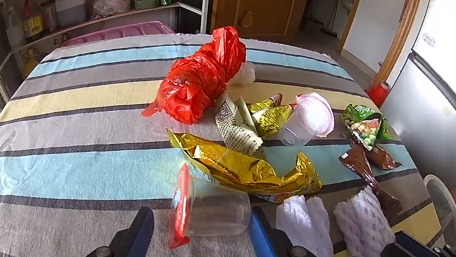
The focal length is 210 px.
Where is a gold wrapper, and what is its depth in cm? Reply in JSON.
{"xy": [248, 167], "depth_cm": 12.8}
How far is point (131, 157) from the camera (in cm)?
15.9
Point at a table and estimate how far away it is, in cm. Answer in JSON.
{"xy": [68, 163], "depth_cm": 14.9}
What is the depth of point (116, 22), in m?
0.902
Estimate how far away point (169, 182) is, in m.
0.148
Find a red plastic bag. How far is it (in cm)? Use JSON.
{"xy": [201, 78], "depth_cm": 16.6}
